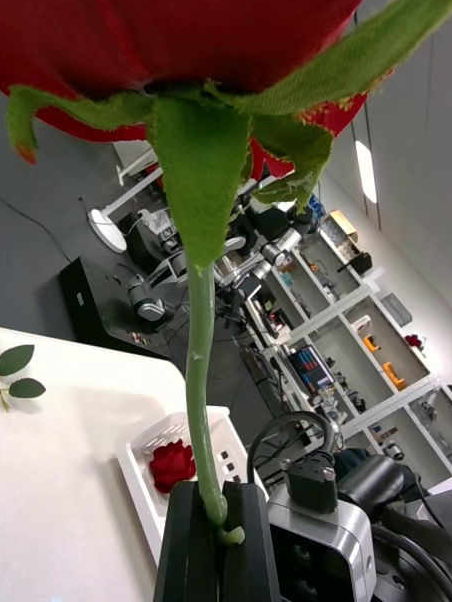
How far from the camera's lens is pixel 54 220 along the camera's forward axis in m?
2.839

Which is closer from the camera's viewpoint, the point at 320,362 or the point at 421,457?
the point at 320,362

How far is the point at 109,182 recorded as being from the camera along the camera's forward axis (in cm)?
477.9

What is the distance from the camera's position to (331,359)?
5.468 m

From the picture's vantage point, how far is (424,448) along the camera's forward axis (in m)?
4.622

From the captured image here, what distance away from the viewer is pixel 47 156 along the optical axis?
3502 millimetres

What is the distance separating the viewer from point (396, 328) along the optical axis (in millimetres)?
5133

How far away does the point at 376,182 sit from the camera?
204.46 inches

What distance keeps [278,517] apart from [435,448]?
17.233 ft

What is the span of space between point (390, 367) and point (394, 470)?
5.239 metres

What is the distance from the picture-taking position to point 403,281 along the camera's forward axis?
17.740 feet

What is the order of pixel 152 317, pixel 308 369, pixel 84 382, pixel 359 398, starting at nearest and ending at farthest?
1. pixel 84 382
2. pixel 152 317
3. pixel 308 369
4. pixel 359 398

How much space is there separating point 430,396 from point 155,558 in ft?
16.409

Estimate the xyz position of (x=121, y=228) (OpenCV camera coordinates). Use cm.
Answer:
(-106.6, -74.1, 398.1)

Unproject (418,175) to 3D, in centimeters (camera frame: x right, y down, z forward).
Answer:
(211.2, -138.0, 429.7)

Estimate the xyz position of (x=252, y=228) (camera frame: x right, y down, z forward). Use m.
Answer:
(0.160, -0.441, 2.383)

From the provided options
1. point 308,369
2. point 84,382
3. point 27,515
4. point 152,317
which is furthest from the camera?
point 308,369

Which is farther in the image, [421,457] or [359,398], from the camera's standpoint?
[359,398]

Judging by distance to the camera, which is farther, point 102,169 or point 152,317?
point 102,169

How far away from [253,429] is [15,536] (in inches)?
136.70

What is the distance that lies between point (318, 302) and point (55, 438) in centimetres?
537.9

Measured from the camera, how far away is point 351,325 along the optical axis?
5.436m

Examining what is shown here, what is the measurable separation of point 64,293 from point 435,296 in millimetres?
4692
